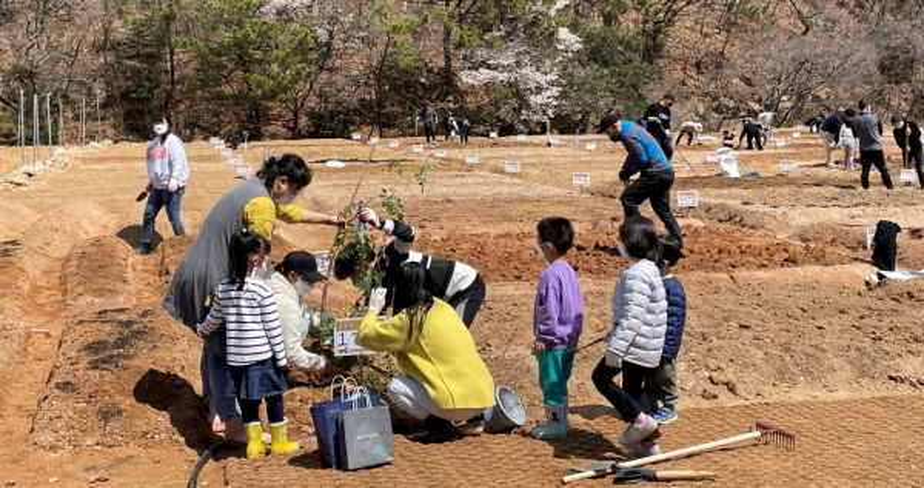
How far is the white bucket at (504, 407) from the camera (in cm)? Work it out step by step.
Edges: (503, 385), (503, 432)
Actual size ≈ 29.4 cm
Size in pixels = 432 − 385 = 47 px
Focal length ≈ 950 px
Depth = focal length × actual size ÷ size in pixels = 950 × 29.4 ÷ 47 = 594.3 cm
